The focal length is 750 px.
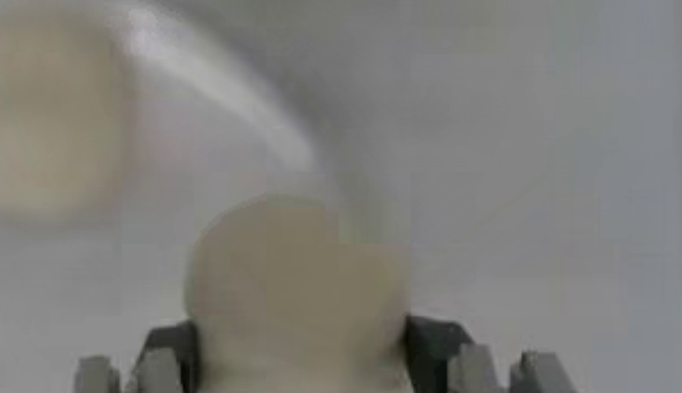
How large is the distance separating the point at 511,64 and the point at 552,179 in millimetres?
61

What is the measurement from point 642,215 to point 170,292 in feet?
0.808

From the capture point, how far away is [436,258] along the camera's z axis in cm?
36.3

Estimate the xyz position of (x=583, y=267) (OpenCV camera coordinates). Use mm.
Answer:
(121, 35, 389)

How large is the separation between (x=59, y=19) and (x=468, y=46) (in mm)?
195

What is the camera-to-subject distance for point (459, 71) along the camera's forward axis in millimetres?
371

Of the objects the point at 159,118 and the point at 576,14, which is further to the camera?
the point at 576,14

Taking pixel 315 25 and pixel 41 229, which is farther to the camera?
pixel 315 25

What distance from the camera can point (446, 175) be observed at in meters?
0.366

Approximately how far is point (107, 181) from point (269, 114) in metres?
0.074

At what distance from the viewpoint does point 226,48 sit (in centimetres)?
33.1

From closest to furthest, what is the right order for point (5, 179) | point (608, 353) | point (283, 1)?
point (5, 179)
point (283, 1)
point (608, 353)

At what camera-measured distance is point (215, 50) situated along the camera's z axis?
30.6 cm

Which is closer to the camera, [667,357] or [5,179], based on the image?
[5,179]

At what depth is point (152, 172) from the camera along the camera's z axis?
12.21 inches

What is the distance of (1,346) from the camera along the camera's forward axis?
0.959 ft

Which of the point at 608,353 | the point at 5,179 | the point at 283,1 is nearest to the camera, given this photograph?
the point at 5,179

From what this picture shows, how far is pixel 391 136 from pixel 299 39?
6.3cm

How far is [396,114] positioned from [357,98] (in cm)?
2.1

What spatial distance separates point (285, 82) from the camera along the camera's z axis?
0.341 m

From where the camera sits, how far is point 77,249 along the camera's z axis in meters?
0.303

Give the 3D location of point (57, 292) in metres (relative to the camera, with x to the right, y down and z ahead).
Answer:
(-0.117, 0.040, 0.300)

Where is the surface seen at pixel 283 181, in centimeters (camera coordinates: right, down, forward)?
(-2.5, -0.7, 32.0)
